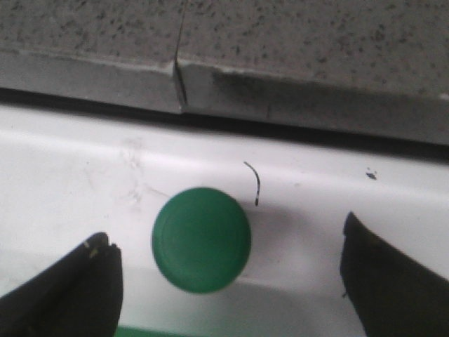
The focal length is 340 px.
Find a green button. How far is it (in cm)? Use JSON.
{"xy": [201, 232], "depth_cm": 13.2}
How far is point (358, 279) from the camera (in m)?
0.104
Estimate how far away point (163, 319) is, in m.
0.185
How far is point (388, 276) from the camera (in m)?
0.087
